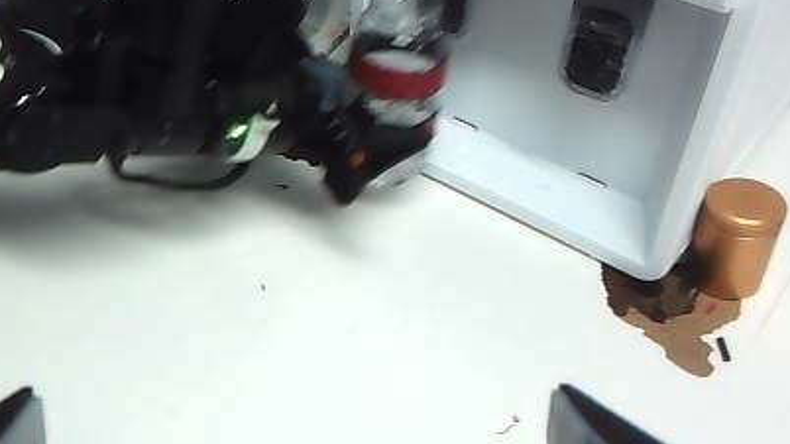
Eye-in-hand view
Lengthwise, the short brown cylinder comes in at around 7.8 centimetres.
